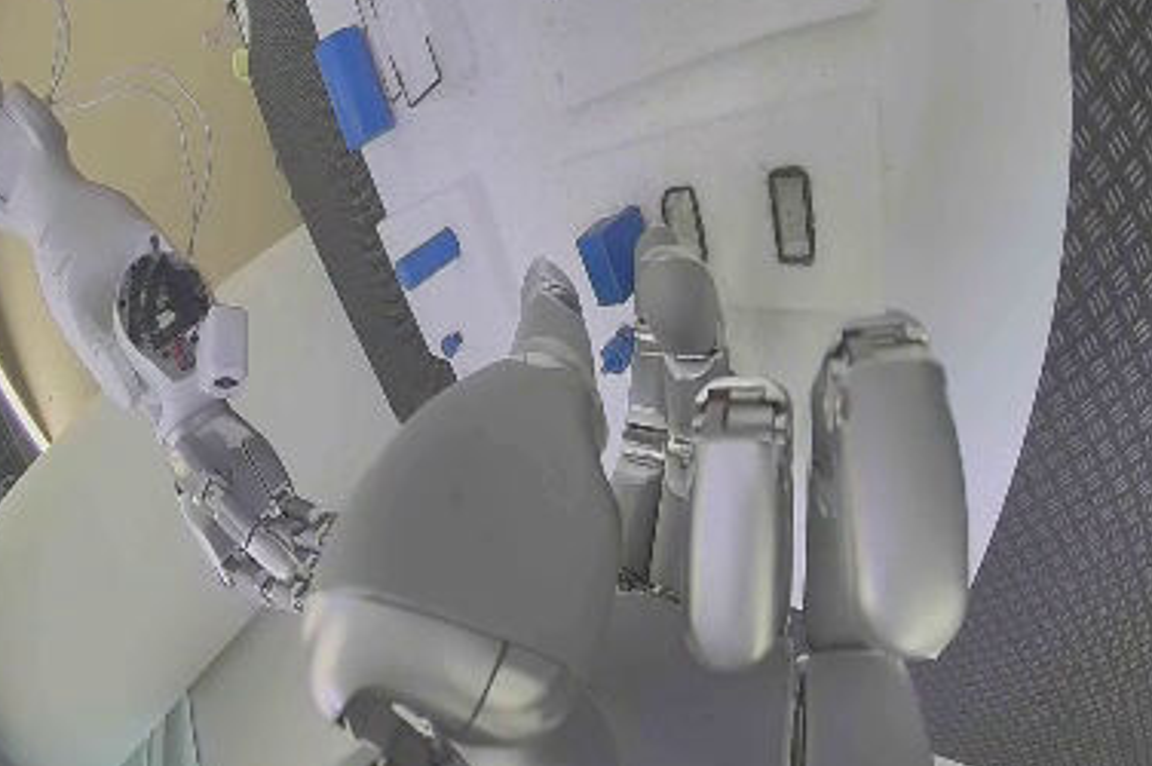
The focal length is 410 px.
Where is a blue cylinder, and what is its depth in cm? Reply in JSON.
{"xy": [353, 90], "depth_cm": 20.9}
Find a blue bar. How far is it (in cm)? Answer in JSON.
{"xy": [430, 258], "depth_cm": 21.5}
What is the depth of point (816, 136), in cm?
9.2
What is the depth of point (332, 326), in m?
1.46
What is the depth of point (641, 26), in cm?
10.7
